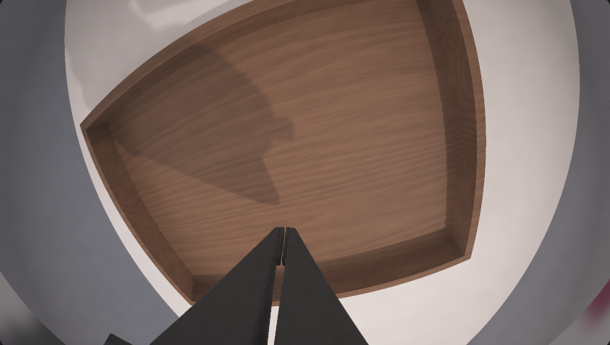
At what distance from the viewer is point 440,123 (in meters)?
0.10

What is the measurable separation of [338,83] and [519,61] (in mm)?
137

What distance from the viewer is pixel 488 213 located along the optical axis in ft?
0.43

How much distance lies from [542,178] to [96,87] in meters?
0.40

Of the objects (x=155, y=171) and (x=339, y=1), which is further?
(x=155, y=171)

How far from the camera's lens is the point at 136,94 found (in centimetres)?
9.8

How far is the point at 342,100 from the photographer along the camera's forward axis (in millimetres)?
104

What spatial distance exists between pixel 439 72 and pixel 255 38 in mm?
99

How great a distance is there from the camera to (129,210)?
12.2cm

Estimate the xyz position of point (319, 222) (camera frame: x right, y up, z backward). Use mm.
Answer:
(9, -31, -134)

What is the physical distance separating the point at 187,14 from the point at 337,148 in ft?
0.39

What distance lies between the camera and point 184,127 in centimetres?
11.3

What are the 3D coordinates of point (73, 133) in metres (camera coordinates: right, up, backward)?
(-0.528, 0.089, -0.285)

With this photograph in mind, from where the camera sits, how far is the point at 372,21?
0.09 metres

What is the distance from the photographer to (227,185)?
12.7 centimetres

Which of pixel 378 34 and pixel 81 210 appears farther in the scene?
pixel 81 210

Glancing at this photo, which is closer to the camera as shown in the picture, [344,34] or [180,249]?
[344,34]
